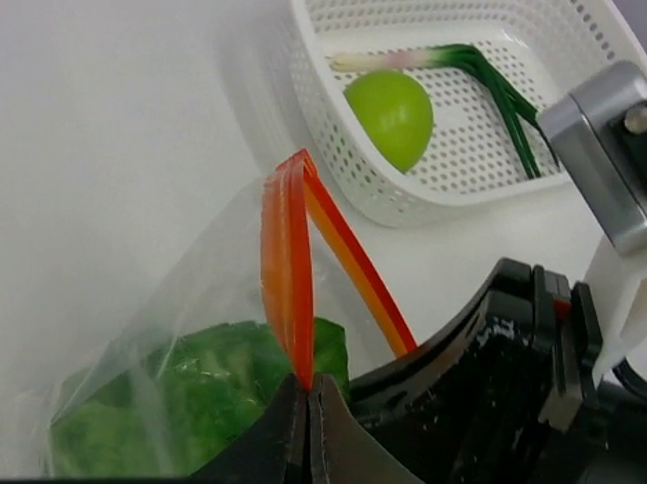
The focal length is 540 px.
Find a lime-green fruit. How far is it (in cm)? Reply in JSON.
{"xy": [391, 105], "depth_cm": 39.1}
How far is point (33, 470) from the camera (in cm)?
31.5
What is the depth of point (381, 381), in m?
0.184
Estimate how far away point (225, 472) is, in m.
0.082
